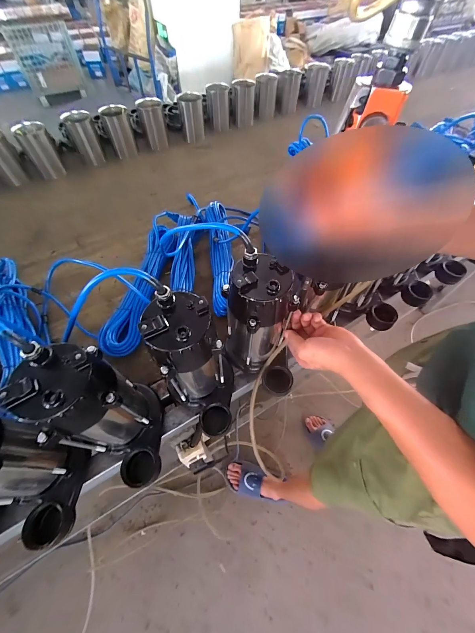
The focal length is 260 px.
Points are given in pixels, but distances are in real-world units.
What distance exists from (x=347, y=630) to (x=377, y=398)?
1.177 metres

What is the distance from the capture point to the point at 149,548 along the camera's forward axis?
100.4cm

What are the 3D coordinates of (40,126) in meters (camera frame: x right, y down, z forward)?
(-0.619, -0.596, 0.804)

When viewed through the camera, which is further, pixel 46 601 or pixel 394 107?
pixel 46 601

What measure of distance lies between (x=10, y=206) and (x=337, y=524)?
1672 mm

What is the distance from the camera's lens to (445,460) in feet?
0.883

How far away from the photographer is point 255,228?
729mm

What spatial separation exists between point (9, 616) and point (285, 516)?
44.34 inches

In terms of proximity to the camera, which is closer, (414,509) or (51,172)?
(414,509)

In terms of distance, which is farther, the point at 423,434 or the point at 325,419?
the point at 325,419

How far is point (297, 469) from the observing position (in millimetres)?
1151

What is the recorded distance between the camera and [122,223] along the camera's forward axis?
74.5 cm

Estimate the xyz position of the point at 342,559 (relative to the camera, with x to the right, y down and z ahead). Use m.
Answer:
(0.406, 0.933, 0.991)

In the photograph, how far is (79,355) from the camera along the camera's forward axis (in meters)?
0.277

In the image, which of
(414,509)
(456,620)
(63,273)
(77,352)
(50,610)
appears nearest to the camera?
(77,352)

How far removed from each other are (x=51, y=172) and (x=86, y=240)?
401mm

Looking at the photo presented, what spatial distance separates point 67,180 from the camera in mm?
877

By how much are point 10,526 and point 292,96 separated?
1.716m

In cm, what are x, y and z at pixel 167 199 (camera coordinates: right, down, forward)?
(-22.5, -37.5, 81.8)

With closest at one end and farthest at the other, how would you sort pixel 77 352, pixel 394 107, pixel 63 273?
1. pixel 394 107
2. pixel 77 352
3. pixel 63 273

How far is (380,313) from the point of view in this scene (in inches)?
21.54

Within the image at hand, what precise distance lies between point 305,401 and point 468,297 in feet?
3.925

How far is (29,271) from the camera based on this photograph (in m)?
0.654
